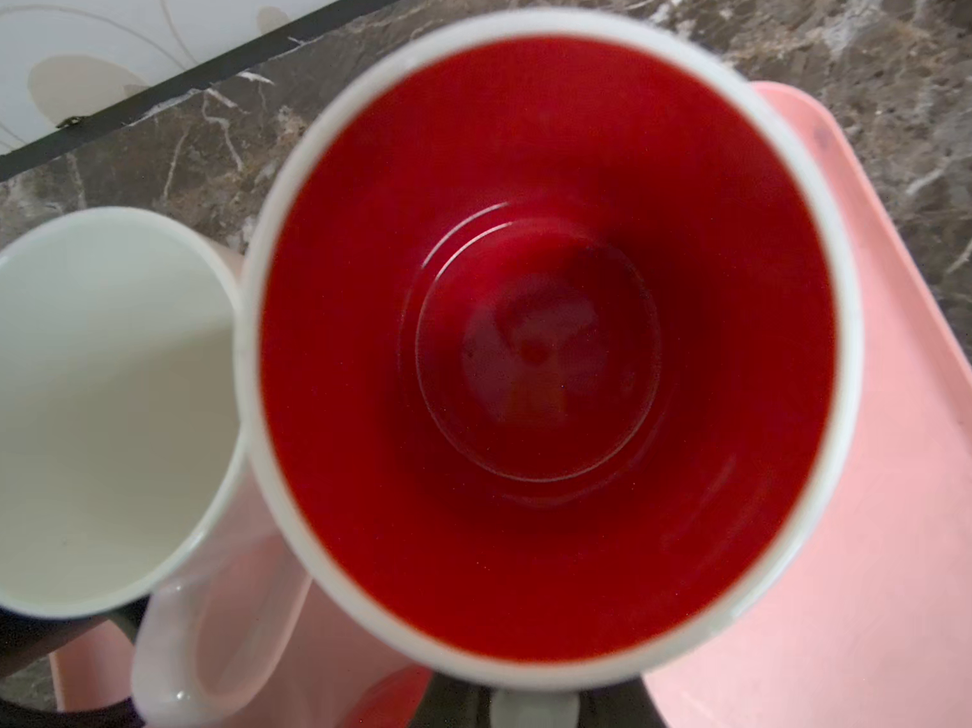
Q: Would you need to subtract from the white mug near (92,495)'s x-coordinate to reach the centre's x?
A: No.
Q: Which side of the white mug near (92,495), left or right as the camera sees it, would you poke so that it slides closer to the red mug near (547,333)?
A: Left.
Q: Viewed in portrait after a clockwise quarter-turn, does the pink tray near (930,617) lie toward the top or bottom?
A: Bottom.
